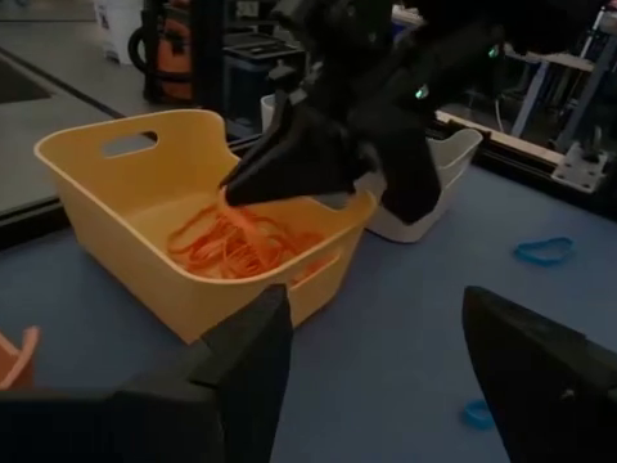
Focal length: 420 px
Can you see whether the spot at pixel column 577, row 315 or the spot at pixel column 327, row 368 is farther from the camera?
spot at pixel column 577, row 315
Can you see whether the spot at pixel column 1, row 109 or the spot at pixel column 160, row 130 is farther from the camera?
spot at pixel column 1, row 109
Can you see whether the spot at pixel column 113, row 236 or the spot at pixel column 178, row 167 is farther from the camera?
spot at pixel column 178, row 167
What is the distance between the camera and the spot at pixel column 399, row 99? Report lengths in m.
0.241
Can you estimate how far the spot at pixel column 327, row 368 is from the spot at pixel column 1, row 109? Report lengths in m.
2.944
